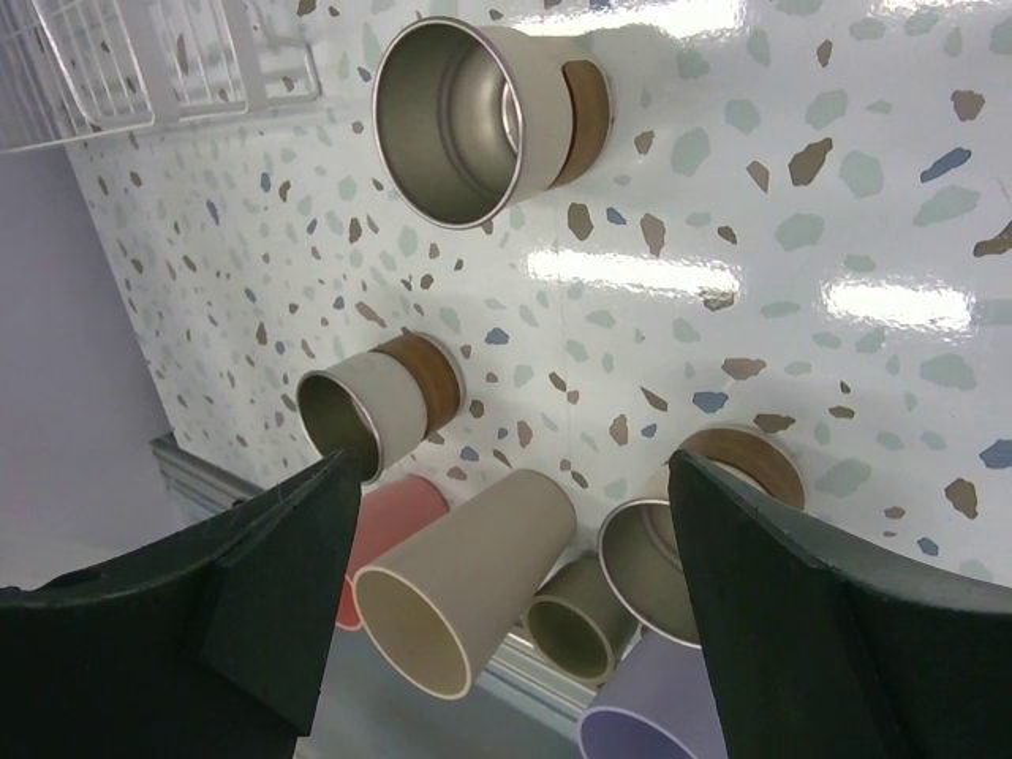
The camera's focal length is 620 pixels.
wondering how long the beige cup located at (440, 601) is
141 millimeters

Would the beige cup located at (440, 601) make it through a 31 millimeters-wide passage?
No

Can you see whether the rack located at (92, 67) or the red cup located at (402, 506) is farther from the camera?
The rack

